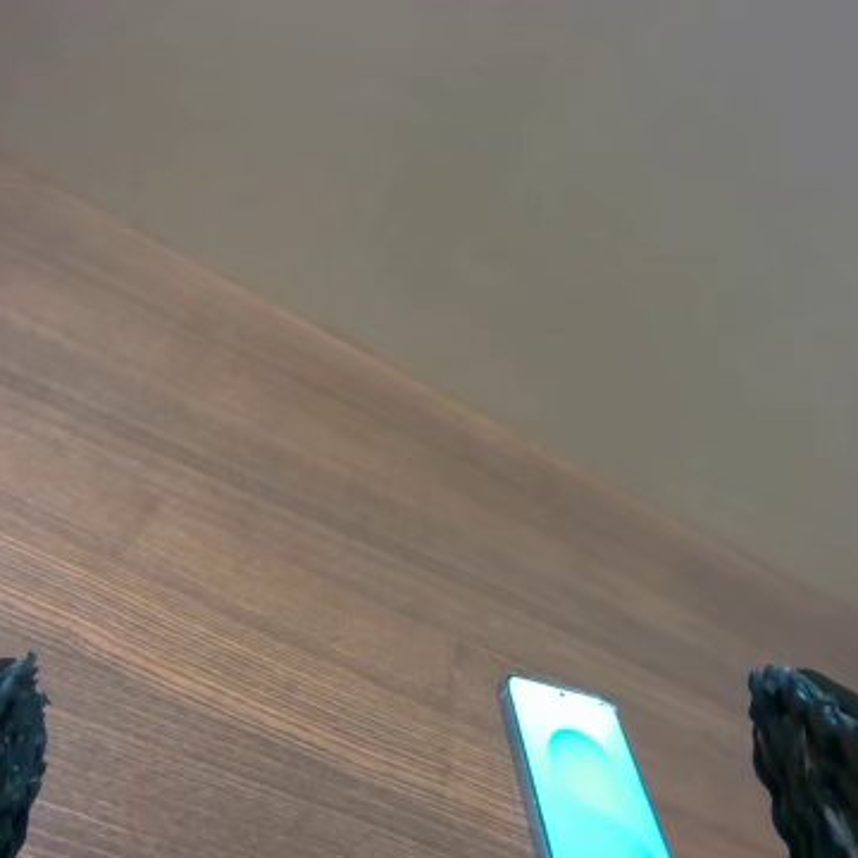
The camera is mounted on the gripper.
<question>What's the camera depth reading for the phone, in cm? Tell me briefly.</question>
<answer>I'd estimate 34 cm.</answer>
<question>In the wrist image, what vertical offset does the phone have from the end effector's pointing axis, in cm? Tell me briefly.</question>
<answer>The phone is 23 cm down.</answer>
<question>how far sideways is the phone from the tool tip
(Unit: cm) Tell me briefly.</question>
<answer>That's 8 cm to the right.</answer>
